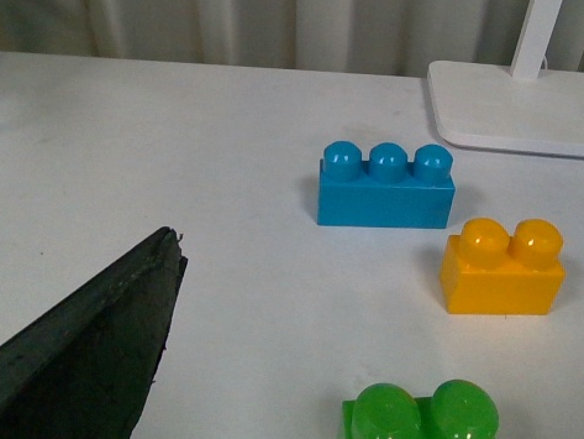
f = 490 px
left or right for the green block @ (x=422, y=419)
right

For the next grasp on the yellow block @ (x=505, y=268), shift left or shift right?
right

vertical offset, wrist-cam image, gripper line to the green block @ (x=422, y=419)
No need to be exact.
0.13m down

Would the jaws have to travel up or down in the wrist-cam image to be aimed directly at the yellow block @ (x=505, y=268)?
down

